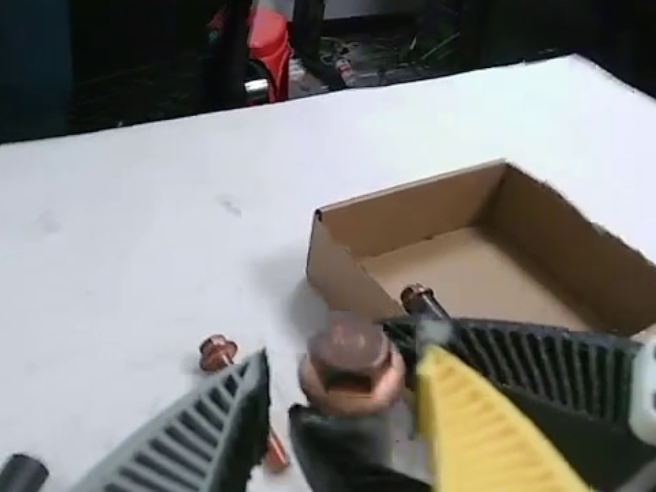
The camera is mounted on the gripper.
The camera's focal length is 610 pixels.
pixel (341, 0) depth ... 232.9 centimeters
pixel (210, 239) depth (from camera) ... 39.4 centimeters
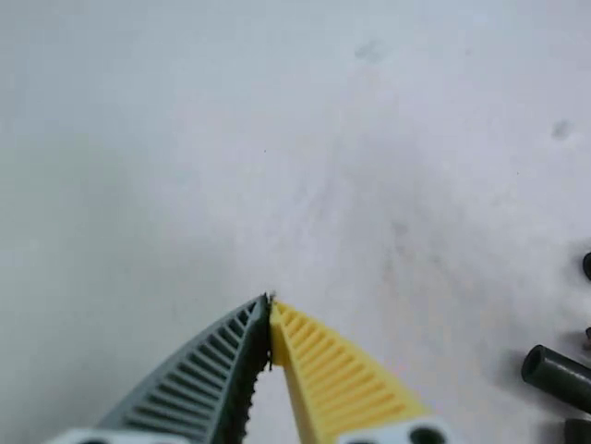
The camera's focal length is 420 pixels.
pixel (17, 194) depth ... 22.9 centimeters
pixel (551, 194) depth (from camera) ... 23.5 centimeters
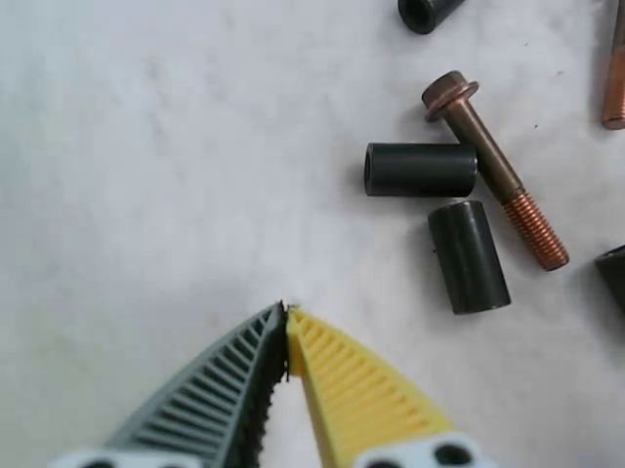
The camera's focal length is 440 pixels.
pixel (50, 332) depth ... 14.3 centimeters
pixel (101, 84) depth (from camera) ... 16.1 centimeters
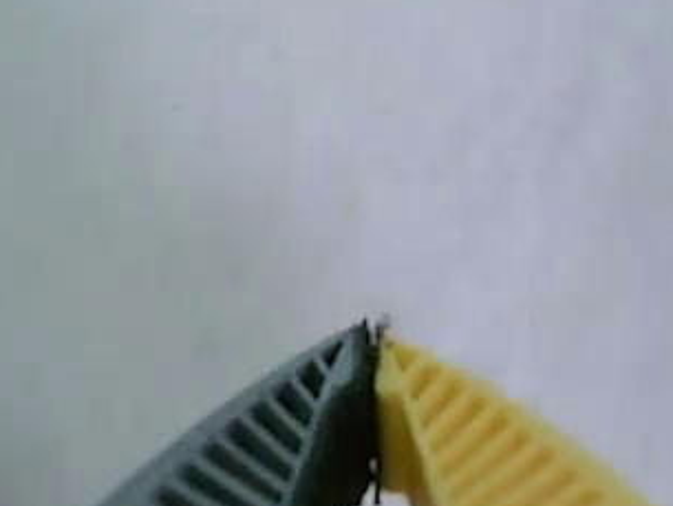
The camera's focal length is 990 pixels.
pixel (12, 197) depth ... 22.0 centimeters
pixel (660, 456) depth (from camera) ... 18.9 centimeters
